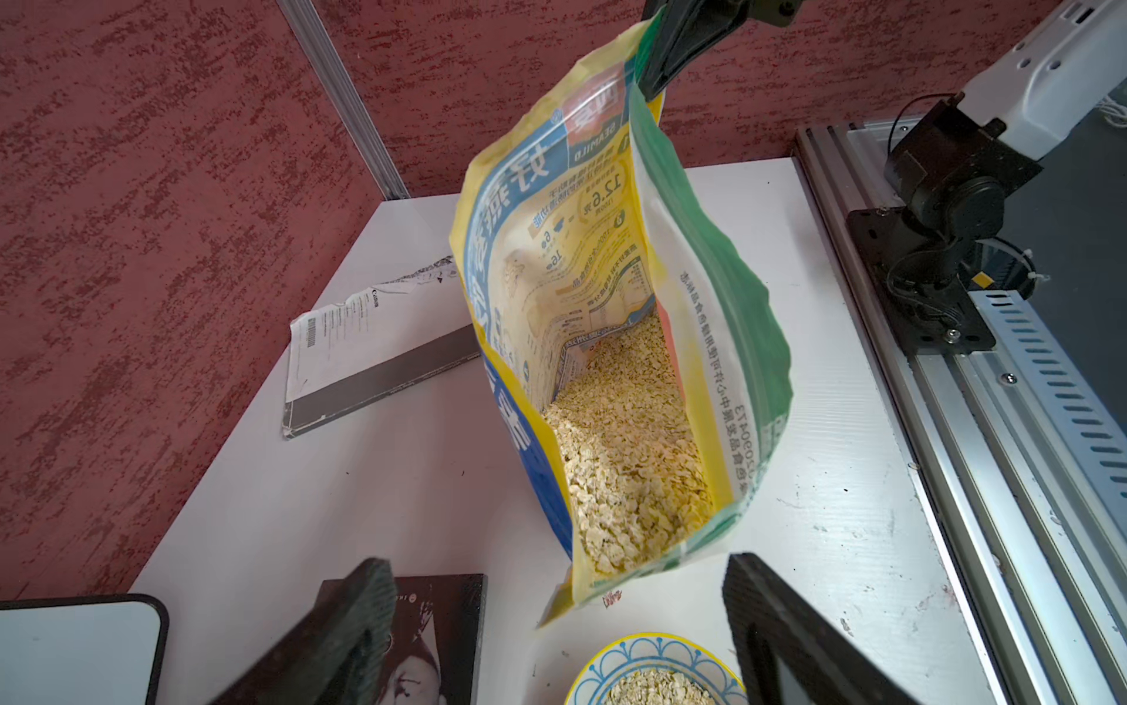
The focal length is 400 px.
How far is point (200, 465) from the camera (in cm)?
46.8
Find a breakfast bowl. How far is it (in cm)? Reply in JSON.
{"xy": [640, 652], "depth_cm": 24.7}
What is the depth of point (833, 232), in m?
0.49
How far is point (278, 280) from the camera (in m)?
0.57
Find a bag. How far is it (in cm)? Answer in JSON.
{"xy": [584, 238], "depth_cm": 23.3}
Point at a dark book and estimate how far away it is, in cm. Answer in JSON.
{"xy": [432, 657], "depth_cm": 29.4}
